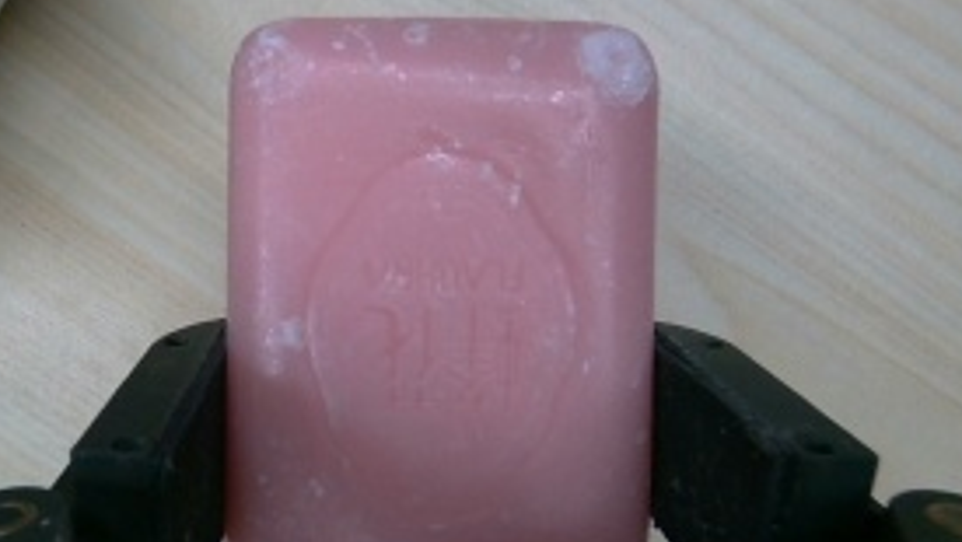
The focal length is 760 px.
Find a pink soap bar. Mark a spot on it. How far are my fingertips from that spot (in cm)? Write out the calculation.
Where the fingertips would meet: at (429, 372), depth: about 11.2 cm
Pink soap bar: at (439, 295), depth: about 8.5 cm
Forward = object depth - fingertip depth = 8.5 - 11.2 = -2.7 cm
Right of the fingertips: about -0.1 cm
Down from the fingertips: about -1.0 cm
Straight-line distance = sqrt(forward^2 + right^2 + down^2) = sqrt((-2.7)^2 + (-0.1)^2 + (-1.0)^2) = 2.9 cm
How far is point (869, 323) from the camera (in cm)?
16.8
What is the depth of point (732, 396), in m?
0.08
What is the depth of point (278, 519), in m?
0.09
